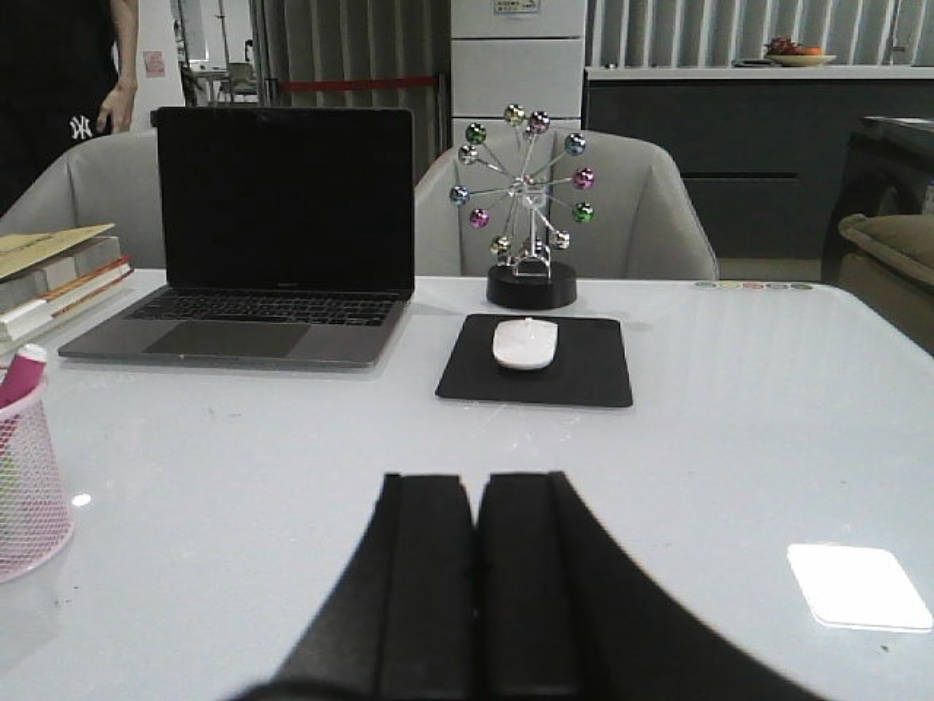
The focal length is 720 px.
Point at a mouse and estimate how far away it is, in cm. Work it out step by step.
Location: (523, 342)
Opposite edges: (494, 340), (555, 347)
Apparent size = √((555 - 494)² + (347 - 340)²) = 61 px
Real size ≈ 5.6 cm
Distance from the camera = focal length · real size / apparent size = 720 · 5.6 / 61 = 66.1 cm
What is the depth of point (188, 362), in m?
0.67
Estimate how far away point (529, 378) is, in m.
0.63
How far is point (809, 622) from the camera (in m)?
0.37
